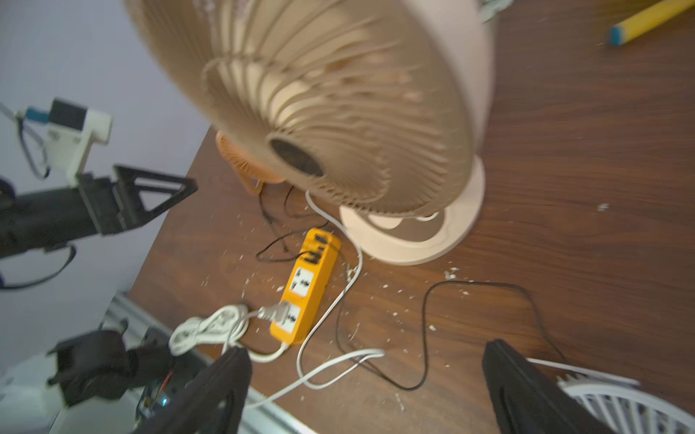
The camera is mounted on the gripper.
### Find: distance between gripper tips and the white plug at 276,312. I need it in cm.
about 29 cm

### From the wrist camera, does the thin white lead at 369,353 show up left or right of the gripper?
right

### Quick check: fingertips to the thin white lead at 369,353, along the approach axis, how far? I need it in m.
about 0.15 m

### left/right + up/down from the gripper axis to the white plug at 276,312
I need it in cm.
11 cm to the left; 18 cm down

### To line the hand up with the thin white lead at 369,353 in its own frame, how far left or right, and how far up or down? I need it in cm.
2 cm to the right; 20 cm down

